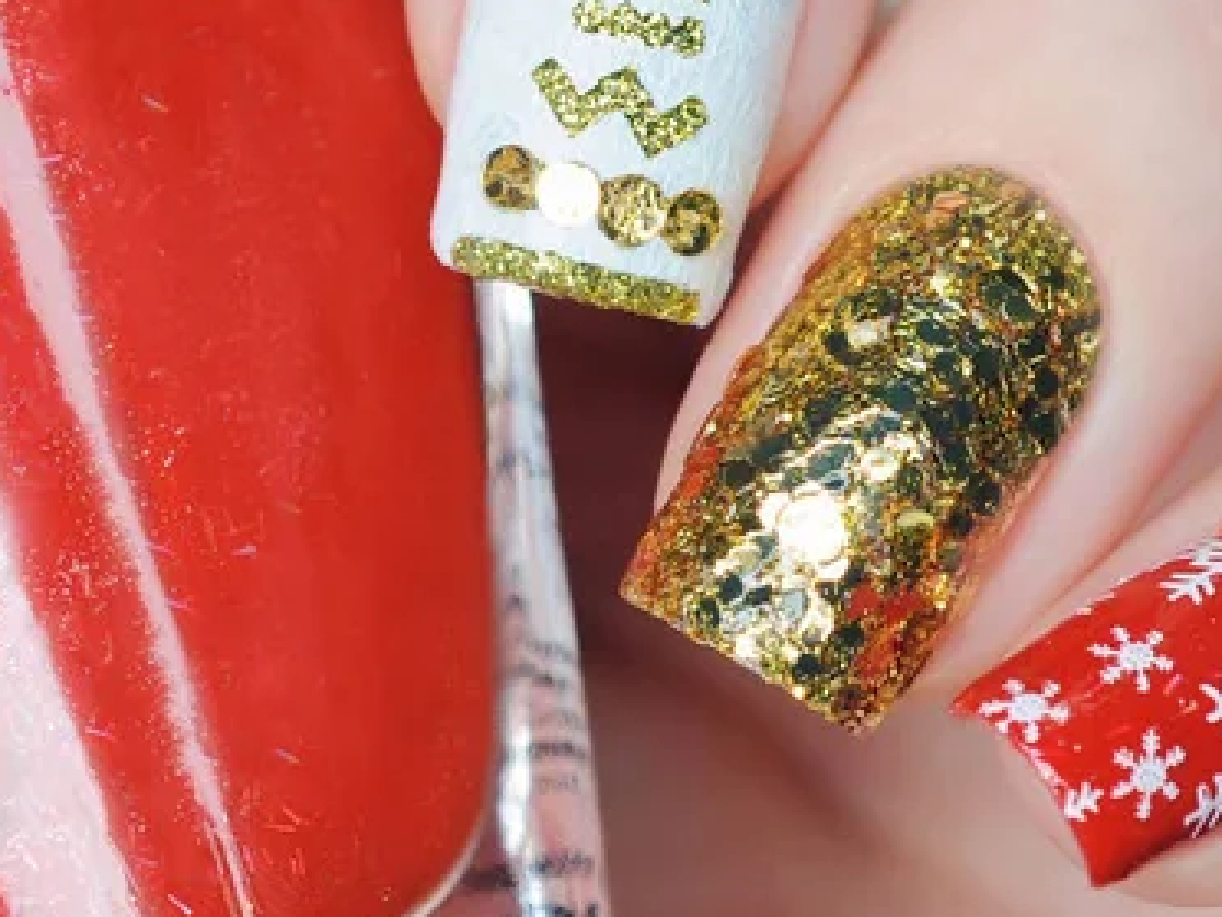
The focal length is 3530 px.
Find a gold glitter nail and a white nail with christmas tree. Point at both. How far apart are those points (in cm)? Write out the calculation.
Gold glitter nail: at (875, 445), depth: about 9.6 cm
White nail with christmas tree: at (632, 27), depth: about 9.8 cm
Offset in the image plane: about 1.3 cm
Depth offset = 9.8 - 9.6 = 0.2 cm
Straight-line distance = sqrt(offset in the image plane^2 + depth offset^2) = sqrt(1.3^2 + 0.2^2) = 1.3 cm
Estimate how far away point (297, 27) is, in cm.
9.9
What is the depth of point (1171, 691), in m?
0.096
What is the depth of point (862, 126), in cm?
10.4
